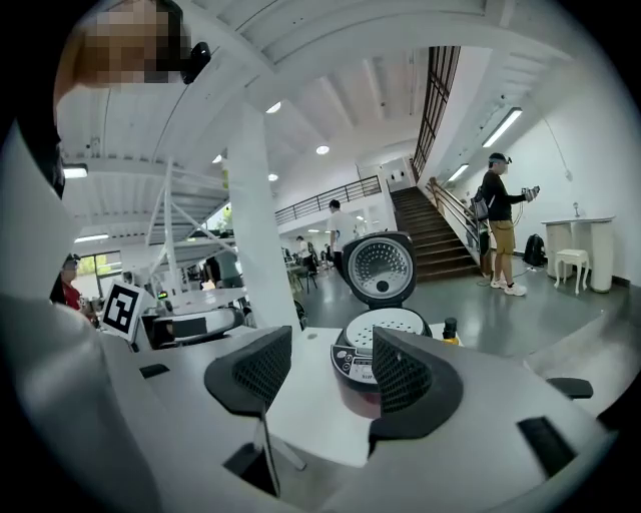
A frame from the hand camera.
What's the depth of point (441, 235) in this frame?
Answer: 284 centimeters
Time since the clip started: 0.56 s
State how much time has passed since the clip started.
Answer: 0.56 s
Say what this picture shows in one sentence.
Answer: A wide-angle view past two dark gripper fingers shows an open rice cooker on a white table in a large, bright indoor space with people in the background.
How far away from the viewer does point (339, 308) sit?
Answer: 240 centimeters
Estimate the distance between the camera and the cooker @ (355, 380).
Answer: 24 centimeters
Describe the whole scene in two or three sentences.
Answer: A fisheye camera looks past a gripper's two textured fingers toward a rice cooker with its lid raised on a white table. Behind it is a spacious white room with a staircase, railings and a grey floor. Several people are around the room, including one on the right wearing a headset and holding a device.
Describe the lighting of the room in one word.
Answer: Bright
